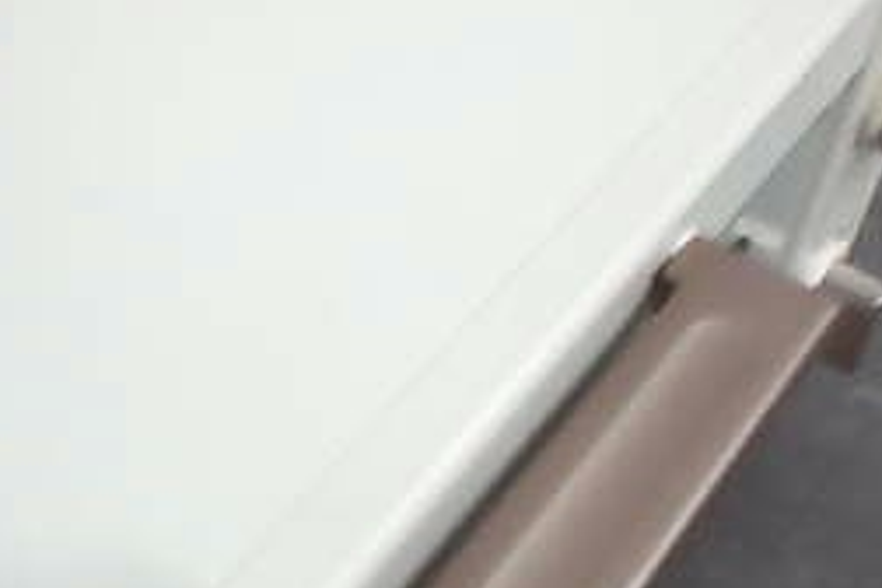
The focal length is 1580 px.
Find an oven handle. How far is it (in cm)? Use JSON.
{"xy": [635, 477], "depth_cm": 22.3}
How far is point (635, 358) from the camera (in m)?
0.239
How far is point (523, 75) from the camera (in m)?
0.259
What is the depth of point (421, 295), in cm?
22.4
